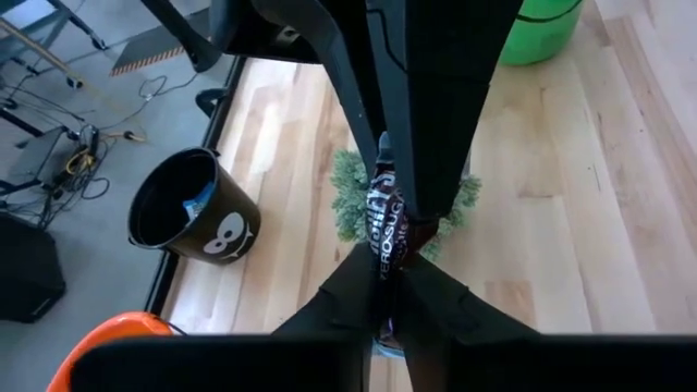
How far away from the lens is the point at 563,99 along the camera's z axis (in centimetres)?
42.5

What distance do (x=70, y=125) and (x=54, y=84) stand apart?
124.3cm

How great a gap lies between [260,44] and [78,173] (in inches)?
121.08

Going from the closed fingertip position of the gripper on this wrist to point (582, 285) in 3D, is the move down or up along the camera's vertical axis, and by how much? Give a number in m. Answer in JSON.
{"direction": "down", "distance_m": 0.062}

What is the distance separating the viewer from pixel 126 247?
77.17 inches

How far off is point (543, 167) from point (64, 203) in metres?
3.039

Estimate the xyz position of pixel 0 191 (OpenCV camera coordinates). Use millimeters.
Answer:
(-2547, -60, 2536)

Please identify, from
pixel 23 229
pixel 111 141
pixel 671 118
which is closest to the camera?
pixel 671 118

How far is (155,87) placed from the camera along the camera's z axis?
2.765 metres

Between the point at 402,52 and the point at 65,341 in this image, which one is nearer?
the point at 402,52

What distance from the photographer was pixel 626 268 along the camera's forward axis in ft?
1.045

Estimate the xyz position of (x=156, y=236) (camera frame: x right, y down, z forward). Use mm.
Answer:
(-259, 50, 465)

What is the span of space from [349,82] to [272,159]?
0.499 m

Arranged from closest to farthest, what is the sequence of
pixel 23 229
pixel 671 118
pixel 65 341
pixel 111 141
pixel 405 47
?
pixel 405 47
pixel 671 118
pixel 65 341
pixel 23 229
pixel 111 141

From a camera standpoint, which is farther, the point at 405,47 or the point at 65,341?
the point at 65,341

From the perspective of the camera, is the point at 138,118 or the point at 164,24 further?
the point at 138,118

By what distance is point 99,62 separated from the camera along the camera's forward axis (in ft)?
11.367

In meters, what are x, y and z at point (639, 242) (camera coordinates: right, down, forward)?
(0.268, 0.040, 0.324)

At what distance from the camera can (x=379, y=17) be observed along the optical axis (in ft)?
0.264

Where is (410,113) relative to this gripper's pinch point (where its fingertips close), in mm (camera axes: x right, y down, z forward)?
(3, -39, -28)

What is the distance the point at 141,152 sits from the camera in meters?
2.374

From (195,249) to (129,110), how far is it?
9.434 ft

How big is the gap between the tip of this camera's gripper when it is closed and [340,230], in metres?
0.229

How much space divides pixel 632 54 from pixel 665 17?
6.5 centimetres

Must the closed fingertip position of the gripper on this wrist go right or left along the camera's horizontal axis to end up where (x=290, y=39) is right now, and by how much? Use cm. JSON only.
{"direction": "left", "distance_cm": 3.8}

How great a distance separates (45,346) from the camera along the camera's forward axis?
182.8 cm

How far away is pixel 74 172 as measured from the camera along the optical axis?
255.7 cm
